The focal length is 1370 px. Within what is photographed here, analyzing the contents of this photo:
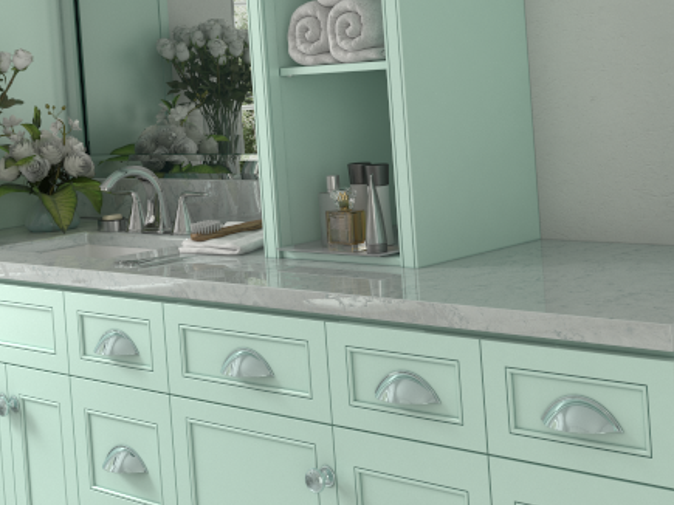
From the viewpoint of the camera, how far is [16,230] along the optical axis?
442 cm

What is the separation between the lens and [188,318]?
313 centimetres

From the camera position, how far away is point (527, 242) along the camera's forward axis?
3256 millimetres

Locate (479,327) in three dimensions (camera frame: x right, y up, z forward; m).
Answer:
(0.26, -0.13, 2.51)

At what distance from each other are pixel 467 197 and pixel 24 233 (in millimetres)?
1754

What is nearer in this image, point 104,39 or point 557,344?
point 557,344

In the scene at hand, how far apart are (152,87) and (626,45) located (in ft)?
5.77

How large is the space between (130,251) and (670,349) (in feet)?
7.19

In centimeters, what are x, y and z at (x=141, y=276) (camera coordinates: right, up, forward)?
(-45, -5, 322)

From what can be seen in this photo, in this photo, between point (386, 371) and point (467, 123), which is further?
point (467, 123)

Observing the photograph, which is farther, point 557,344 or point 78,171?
point 78,171

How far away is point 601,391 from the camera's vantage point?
2.35 meters

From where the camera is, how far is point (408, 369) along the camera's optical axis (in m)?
2.67

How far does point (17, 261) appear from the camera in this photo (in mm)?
3650

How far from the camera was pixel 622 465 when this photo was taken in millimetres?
2336

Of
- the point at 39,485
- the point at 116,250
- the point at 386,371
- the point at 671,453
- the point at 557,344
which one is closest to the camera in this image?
the point at 671,453

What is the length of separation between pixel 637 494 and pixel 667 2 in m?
1.15

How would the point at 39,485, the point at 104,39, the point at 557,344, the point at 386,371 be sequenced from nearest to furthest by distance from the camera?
the point at 557,344 < the point at 386,371 < the point at 39,485 < the point at 104,39

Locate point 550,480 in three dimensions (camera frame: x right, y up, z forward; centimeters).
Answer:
(37, -39, 245)

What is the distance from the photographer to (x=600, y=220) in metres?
3.16

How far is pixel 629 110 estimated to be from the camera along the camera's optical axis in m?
3.05

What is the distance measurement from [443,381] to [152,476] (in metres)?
0.99

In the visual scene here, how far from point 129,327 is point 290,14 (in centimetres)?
84
